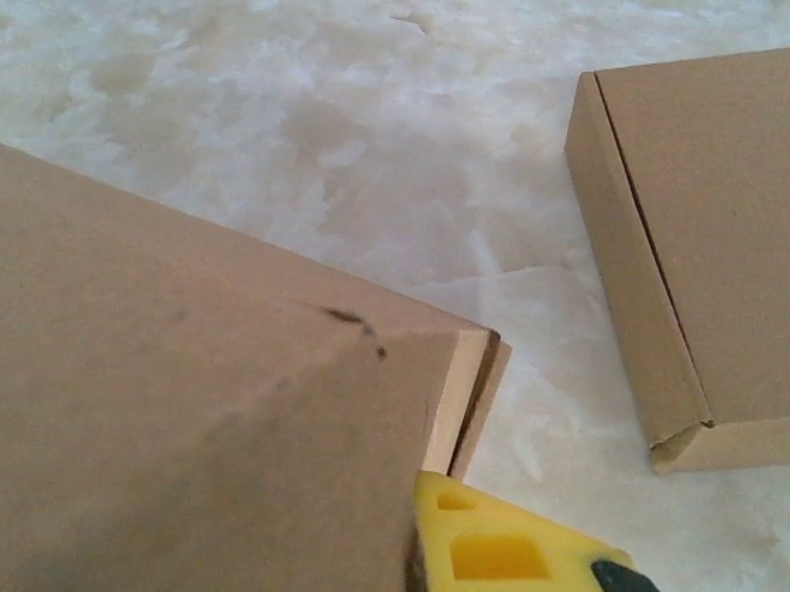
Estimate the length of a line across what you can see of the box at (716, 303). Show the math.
Actual size ≈ 16.5 cm
Edge pixels: (704, 59), (725, 467)
Apparent size = sqrt((725 - 704)^2 + (467 - 59)^2) = 409 px
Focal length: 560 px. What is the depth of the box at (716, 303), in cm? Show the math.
Distance from the camera = focal length * actual size / apparent size = 560 * 16.5 / 409 = 22.6 cm
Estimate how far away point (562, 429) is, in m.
0.22
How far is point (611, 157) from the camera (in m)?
0.22
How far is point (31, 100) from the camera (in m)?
0.33
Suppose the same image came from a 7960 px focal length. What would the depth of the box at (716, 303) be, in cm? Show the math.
Distance from the camera = focal length * actual size / apparent size = 7960 * 16.5 / 409 = 321.1 cm
